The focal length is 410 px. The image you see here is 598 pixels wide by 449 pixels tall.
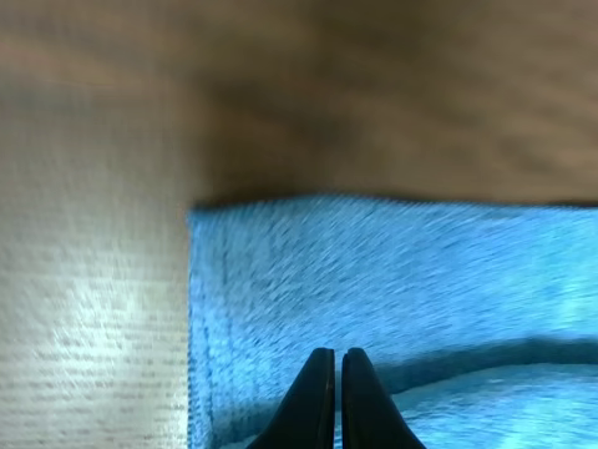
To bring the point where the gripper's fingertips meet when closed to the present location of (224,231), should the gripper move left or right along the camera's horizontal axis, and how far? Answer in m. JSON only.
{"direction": "left", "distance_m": 0.032}

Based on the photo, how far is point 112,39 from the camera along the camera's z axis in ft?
0.393

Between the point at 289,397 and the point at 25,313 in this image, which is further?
the point at 25,313

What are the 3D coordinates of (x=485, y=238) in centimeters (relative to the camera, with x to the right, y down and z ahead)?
(7.2, 0.6, 15.1)

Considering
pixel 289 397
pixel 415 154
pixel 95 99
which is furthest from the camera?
pixel 415 154

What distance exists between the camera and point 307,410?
0.064 meters

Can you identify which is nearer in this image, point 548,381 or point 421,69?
point 421,69

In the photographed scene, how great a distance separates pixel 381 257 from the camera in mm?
145

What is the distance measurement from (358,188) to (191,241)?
0.194 ft

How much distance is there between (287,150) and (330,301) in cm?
5.5

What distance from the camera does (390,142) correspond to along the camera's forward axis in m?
0.140

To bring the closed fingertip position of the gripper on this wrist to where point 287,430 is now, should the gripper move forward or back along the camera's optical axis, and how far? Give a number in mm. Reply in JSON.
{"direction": "back", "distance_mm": 36}

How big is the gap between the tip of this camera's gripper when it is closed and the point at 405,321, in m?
0.065

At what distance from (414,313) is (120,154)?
11.5 centimetres

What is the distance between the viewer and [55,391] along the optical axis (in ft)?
0.456

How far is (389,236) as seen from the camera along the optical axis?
14.4 centimetres

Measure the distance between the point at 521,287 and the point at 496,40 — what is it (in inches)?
3.79

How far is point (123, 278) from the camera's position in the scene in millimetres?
135

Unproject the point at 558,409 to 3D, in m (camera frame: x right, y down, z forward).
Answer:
(0.107, 0.076, 0.156)

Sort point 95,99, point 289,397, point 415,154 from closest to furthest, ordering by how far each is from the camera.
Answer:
point 289,397, point 95,99, point 415,154

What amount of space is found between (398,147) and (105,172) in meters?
0.095

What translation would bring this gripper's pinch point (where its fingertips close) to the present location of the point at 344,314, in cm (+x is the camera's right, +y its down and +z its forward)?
(0.9, -0.1, 5.1)

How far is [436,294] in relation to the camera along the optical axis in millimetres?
152

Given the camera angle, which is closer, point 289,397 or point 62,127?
point 289,397

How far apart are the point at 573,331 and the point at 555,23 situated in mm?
128

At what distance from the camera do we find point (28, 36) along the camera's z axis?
0.116 meters

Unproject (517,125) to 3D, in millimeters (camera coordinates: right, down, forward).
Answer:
(84, -38, 147)
